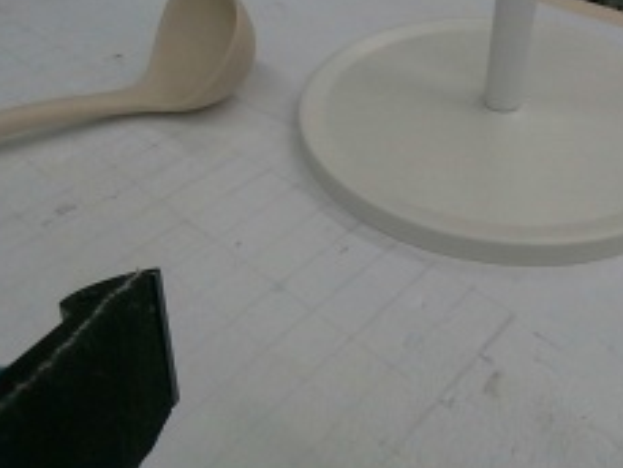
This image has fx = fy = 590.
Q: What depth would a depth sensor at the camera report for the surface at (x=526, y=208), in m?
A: The depth is 0.233 m.
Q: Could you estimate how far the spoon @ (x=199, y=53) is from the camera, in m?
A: Somewhere near 0.325 m.
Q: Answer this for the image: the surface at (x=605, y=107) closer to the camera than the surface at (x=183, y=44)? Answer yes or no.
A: Yes.
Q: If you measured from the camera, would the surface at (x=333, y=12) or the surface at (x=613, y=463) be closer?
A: The surface at (x=613, y=463) is nearer the lens.
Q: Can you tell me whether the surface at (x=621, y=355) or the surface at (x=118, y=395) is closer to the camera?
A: The surface at (x=118, y=395) is in front.
